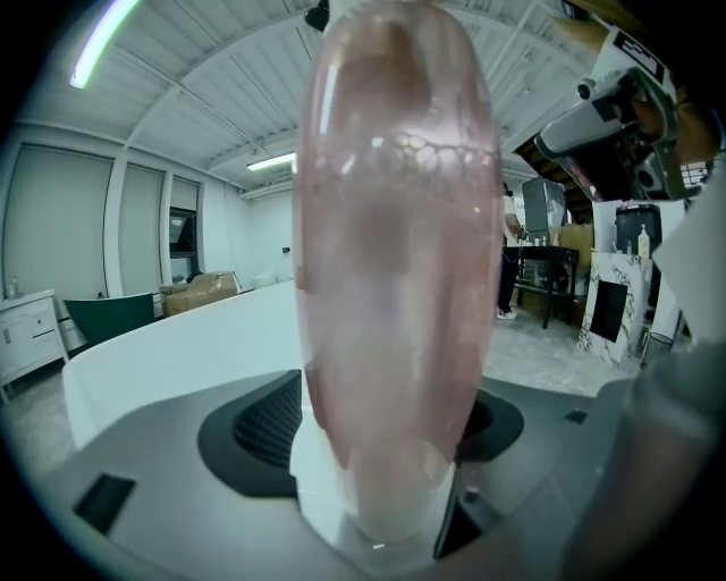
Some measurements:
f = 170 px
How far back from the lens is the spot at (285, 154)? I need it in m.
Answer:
~2.241 m
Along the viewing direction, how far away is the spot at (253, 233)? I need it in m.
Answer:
~3.796 m
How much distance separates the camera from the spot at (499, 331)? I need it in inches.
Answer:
~63.1 in
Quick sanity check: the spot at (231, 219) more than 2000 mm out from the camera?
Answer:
yes
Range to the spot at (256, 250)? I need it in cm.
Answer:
~386.9 cm
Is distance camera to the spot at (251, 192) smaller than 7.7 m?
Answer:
yes
